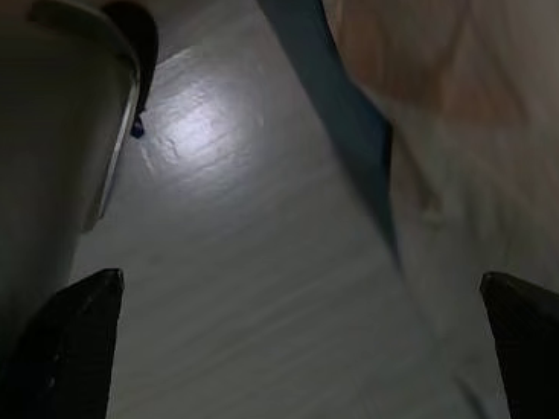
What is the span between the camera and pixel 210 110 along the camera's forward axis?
595 mm

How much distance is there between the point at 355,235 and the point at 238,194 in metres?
0.14

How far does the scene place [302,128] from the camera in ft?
2.02

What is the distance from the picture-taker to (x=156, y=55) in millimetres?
575

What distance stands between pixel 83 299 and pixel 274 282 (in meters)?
0.58

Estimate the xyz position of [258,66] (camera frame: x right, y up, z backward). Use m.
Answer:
(-0.021, 0.136, -0.586)

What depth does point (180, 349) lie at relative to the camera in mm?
678

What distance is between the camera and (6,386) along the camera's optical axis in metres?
0.07

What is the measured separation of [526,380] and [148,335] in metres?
0.61

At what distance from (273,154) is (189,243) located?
0.13m

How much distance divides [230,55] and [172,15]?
64mm

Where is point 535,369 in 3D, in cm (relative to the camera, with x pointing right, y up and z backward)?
(3.7, -2.3, -9.2)

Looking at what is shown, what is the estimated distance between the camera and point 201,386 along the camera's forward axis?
27.43 inches

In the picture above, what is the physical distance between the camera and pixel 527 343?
9.5 centimetres

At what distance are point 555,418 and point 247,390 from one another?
2.130 feet

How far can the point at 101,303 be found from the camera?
0.295 ft

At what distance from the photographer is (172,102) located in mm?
590

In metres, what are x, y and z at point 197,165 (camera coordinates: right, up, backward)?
(-0.083, 0.044, -0.615)
